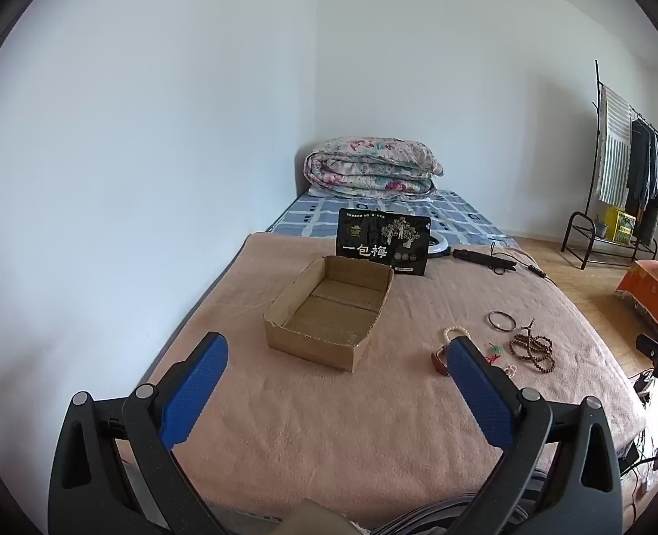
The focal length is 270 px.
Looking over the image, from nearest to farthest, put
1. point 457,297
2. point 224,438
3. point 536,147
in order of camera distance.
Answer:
1. point 224,438
2. point 457,297
3. point 536,147

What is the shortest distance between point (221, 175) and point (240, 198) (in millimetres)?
135

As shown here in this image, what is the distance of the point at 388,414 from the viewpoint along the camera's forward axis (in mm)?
325

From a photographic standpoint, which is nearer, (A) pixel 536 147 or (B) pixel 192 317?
(B) pixel 192 317

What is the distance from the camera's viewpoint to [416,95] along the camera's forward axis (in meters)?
1.46

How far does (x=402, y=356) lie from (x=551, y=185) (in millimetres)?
2219

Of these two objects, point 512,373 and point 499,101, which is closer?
point 512,373

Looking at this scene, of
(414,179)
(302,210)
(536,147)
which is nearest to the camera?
(302,210)

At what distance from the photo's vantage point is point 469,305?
0.54m

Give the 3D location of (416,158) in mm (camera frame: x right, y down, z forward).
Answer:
(446, -555, 1224)

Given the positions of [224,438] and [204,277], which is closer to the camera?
[224,438]

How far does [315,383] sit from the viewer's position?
1.238 feet

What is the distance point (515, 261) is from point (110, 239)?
3.378ft

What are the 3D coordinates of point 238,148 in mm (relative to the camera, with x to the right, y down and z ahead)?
(-259, -335, 671)

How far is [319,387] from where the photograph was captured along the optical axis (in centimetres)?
37.0

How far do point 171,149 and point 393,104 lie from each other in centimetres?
159.4

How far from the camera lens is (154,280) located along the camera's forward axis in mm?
405

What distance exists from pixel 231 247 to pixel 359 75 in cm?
150.2

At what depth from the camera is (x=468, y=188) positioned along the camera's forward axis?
1.72 m

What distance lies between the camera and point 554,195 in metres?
1.58

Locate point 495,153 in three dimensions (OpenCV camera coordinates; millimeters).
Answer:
(1234, -839, 1550)

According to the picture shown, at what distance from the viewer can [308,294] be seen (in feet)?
1.86

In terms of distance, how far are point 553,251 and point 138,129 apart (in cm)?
248.9
